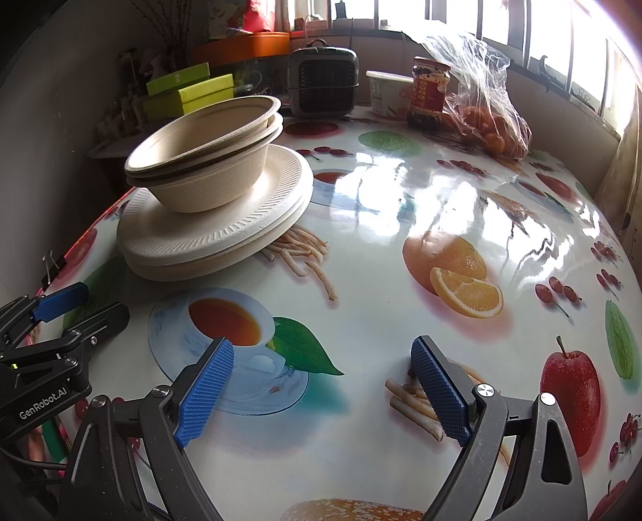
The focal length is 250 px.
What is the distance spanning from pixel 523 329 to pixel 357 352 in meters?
0.113

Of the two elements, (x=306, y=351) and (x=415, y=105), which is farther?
(x=415, y=105)

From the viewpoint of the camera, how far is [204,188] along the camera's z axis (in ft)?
0.464

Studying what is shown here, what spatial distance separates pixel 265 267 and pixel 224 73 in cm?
70.6

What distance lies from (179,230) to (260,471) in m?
0.165

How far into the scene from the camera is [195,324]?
129 millimetres

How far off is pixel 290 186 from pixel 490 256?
0.160 m

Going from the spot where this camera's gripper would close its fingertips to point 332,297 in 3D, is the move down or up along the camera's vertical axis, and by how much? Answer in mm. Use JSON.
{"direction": "up", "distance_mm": 22}

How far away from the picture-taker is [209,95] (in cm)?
41.2

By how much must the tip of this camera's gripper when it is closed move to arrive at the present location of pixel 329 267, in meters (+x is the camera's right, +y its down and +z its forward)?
(0.004, -0.039, 0.024)

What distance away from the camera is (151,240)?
0.150 metres

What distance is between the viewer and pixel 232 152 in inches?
5.00

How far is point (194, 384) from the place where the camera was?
0.237ft

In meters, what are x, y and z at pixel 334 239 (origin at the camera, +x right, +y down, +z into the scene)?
(0.010, -0.022, 0.169)

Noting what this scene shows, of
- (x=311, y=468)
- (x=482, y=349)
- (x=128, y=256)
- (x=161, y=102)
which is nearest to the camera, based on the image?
(x=311, y=468)

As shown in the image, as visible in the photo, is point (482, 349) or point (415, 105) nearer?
point (482, 349)

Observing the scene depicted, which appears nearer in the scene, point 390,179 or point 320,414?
point 320,414

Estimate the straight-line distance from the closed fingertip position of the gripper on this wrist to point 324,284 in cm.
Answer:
3.3

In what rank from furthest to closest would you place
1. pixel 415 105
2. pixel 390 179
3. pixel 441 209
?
pixel 415 105 → pixel 390 179 → pixel 441 209

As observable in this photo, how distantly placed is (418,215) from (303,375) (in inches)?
5.98

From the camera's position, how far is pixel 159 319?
13.1cm

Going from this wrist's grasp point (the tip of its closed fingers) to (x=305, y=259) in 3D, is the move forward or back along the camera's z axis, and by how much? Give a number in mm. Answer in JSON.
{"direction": "forward", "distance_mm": 30}

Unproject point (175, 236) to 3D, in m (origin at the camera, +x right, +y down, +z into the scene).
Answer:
(-0.106, -0.026, 0.157)

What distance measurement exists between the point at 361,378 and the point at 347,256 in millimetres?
79

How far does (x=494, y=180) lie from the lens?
0.246m

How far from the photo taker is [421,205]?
7.74 inches

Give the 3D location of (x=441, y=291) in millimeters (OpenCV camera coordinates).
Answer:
(74, 12, 139)
